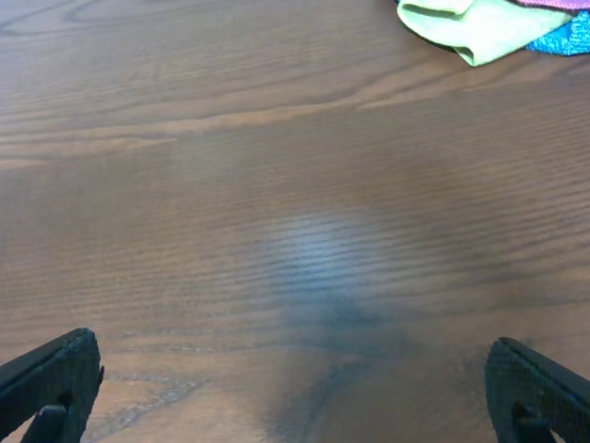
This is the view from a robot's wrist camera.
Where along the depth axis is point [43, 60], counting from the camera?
The z-distance from the camera to point [43, 60] is 39.9 centimeters.

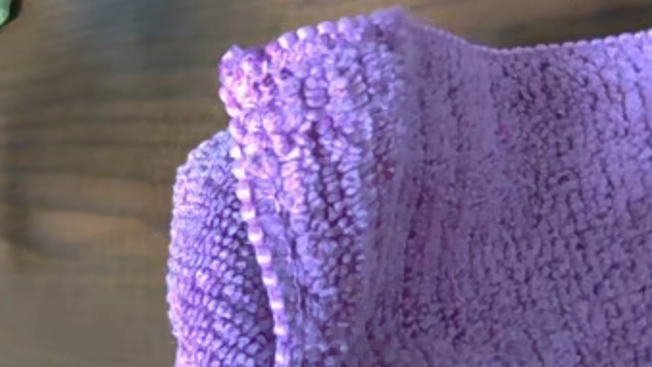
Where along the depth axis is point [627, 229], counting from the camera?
The z-distance from the camera to point [627, 229] is 14.6 centimeters.

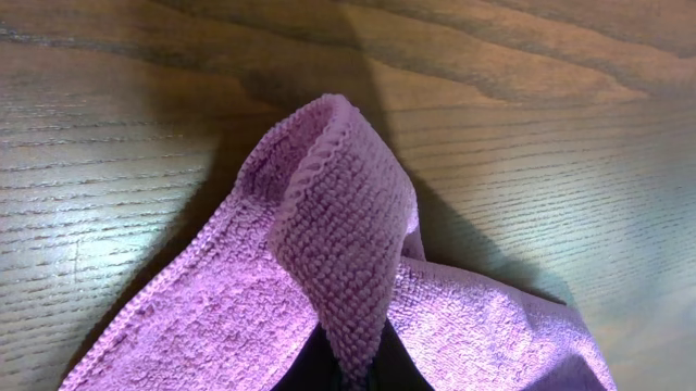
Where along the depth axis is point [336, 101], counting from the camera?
The z-distance from the camera to point [336, 101] is 9.6 centimeters.

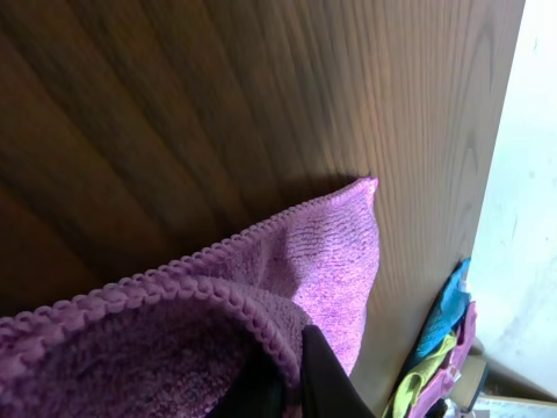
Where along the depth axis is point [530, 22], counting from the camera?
The z-distance from the camera to point [530, 22] is 33.6 centimeters.

